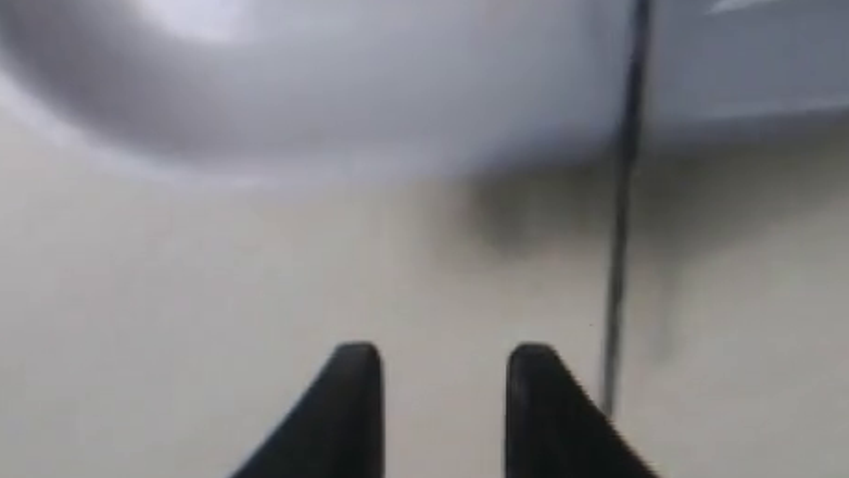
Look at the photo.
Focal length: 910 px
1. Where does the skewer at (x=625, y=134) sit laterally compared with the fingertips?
Close to 25 mm right.
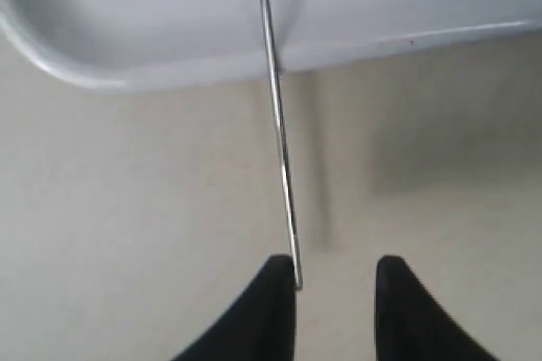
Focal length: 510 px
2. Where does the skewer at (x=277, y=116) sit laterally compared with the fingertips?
Close to 18 mm left.
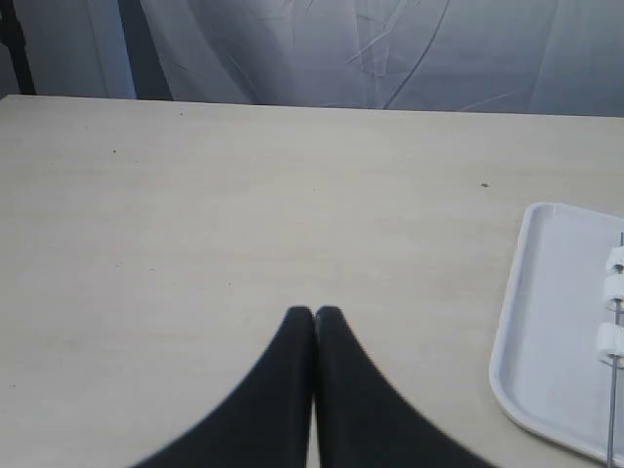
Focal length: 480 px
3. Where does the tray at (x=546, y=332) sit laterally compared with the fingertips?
Close to 164 mm right.
